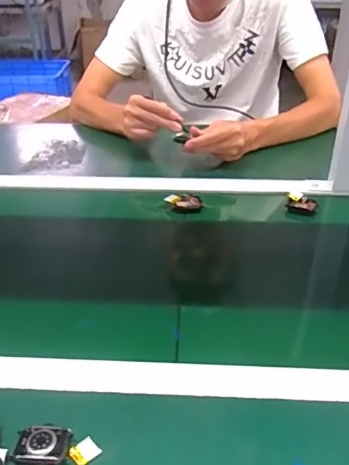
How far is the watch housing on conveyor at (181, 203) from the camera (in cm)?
78.7
